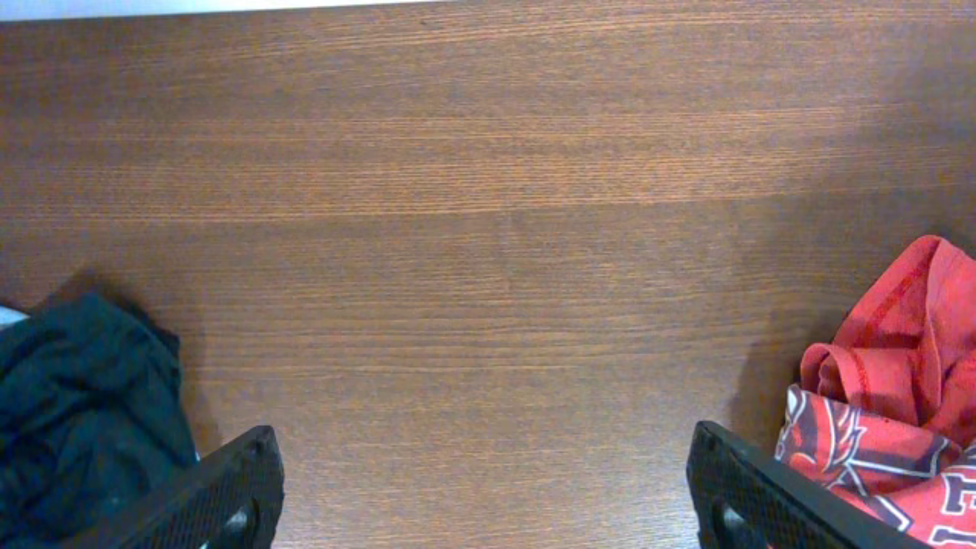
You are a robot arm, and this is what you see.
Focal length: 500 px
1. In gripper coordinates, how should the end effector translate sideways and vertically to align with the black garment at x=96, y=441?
left: 23.2 cm, then down: 14.4 cm
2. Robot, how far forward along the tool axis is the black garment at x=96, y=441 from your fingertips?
14.5 cm
